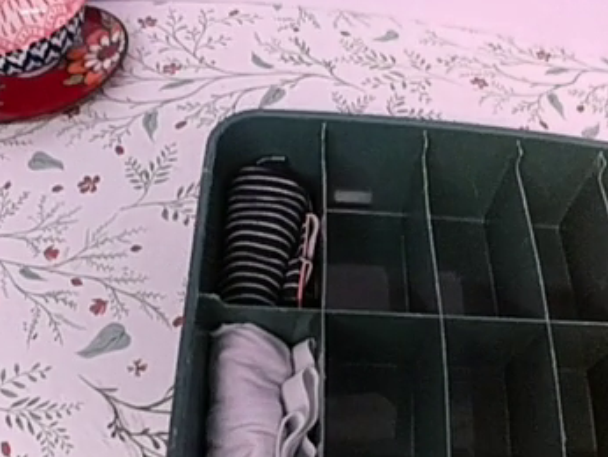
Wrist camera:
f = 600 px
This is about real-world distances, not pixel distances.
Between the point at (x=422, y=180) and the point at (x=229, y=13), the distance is 28 centimetres.
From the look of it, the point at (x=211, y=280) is 30 centimetres from the camera.
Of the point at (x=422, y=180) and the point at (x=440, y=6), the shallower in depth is the point at (x=422, y=180).
